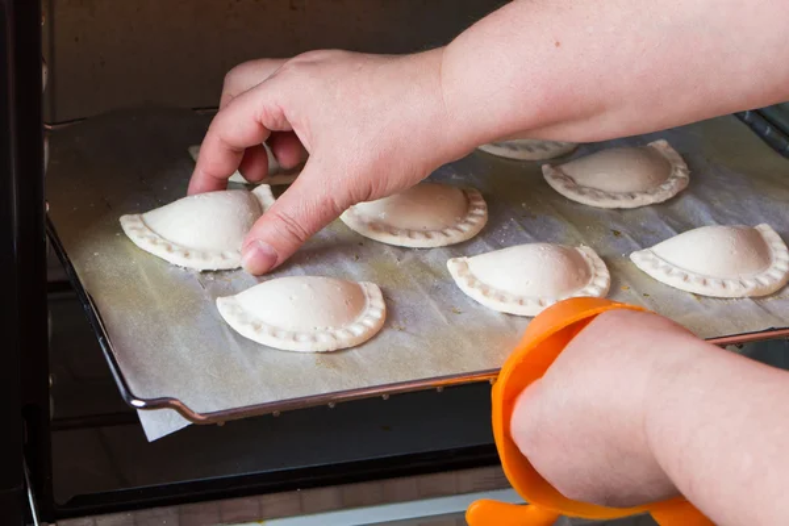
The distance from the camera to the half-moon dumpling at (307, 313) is 0.908 metres.
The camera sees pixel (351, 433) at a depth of 1.035 metres.
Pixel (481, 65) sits 0.911 metres from the camera.
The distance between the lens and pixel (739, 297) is 0.969 metres.
